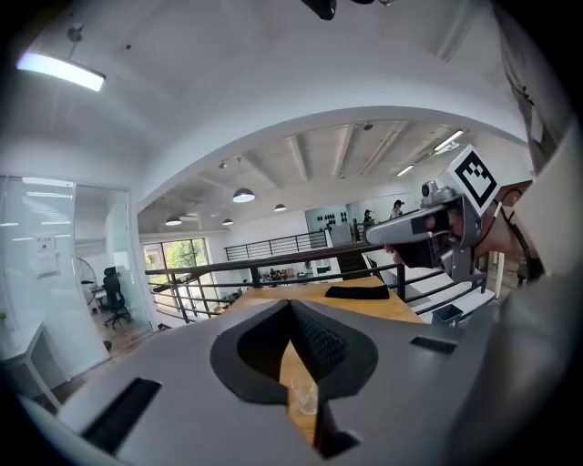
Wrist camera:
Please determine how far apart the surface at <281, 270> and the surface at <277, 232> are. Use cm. Around 220.8 centimetres
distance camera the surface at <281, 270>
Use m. Around 7.653 metres
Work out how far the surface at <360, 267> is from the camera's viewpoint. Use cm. Around 592.6 centimetres
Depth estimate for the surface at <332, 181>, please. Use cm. Around 670.2 centimetres
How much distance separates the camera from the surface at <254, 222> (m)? Around 7.593 metres
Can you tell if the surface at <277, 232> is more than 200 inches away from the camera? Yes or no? Yes
